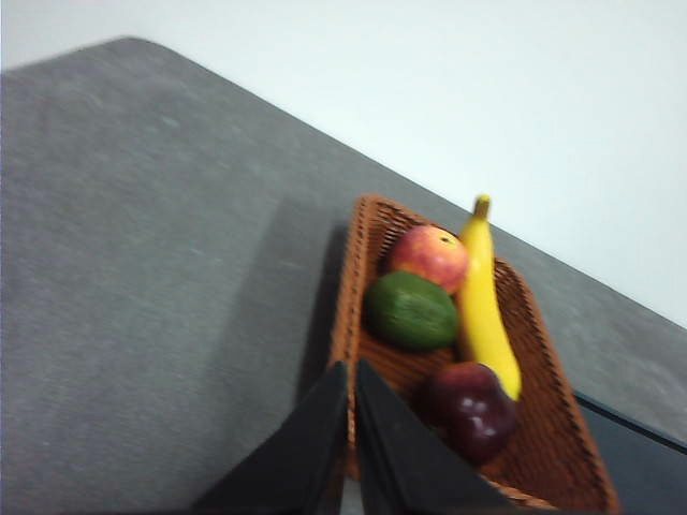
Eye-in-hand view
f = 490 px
Centering the tool tip on the banana calls for a sideways translation of 5 in to the right.
To point right at the wicker basket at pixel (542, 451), I need to shift 5 in to the right and 7 in down.
The sideways and vertical offset from the gripper's axis to the plum is 3 in to the right and 5 in down.
Relative to the camera, the green fruit sits at a depth of 14 in.
The lateral correction needed for the green fruit is to the right.
